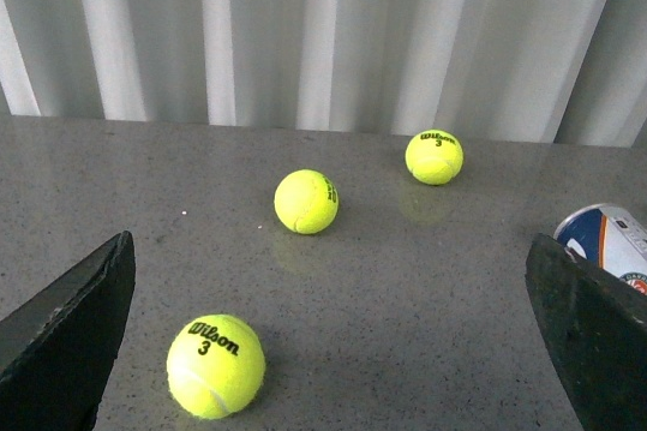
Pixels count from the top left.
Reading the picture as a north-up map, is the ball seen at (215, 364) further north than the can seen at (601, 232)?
no
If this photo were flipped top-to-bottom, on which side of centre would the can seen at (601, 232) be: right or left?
right
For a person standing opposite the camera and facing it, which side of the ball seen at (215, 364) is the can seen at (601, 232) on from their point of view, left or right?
left
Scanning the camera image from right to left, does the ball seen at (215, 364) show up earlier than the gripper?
no
